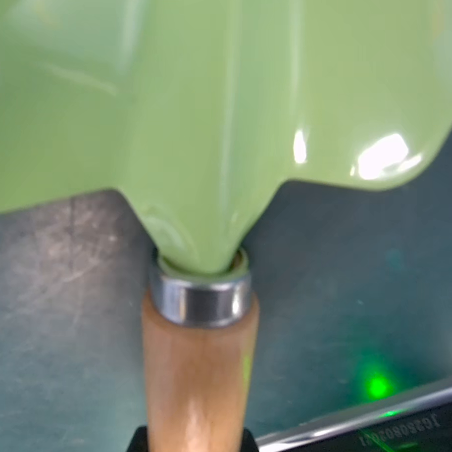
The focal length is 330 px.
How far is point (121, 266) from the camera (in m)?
0.078
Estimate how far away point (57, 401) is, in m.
0.120
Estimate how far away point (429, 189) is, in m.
0.071
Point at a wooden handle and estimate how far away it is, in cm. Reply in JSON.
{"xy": [207, 410], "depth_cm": 6.6}
